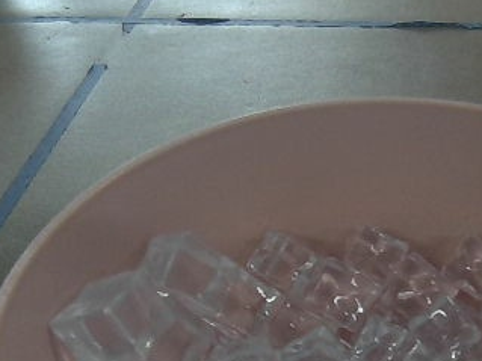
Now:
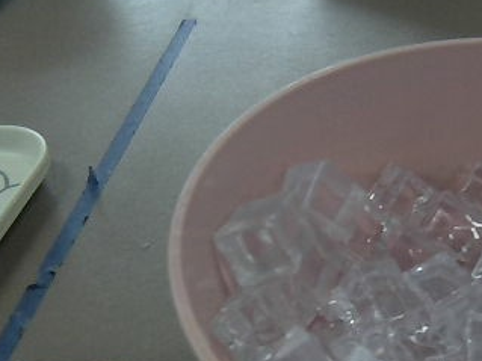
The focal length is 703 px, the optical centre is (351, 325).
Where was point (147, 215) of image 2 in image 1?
hidden
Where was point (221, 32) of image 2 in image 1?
[130, 78]
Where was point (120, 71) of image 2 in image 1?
[19, 120]
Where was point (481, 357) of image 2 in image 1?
out of view
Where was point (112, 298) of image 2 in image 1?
out of view
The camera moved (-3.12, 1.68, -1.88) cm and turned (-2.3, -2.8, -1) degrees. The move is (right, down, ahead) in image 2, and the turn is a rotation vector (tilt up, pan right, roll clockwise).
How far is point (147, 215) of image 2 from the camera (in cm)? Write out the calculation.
Match in image 1: hidden, so can't triangulate
Depth: about 35.2 cm
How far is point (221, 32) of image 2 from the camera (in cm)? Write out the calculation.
Match in image 1: (130, 78)
Lens distortion: small
Without the rotation = (130, 78) rotated by (2.3, 2.8, 1) degrees = (169, 46)
Shift in x = 169 - 221 = -52 px
Pixels from centre = 169 - 351 = -182 px
Depth = (focal length * move right - pixels from centre * move ahead) / shift = (703 * (-3.12) - (-182) * (-1.88)) / (-52) = (-2193.36 - 342.16) / (-52) = -2535.52 / (-52) = 48.8 cm
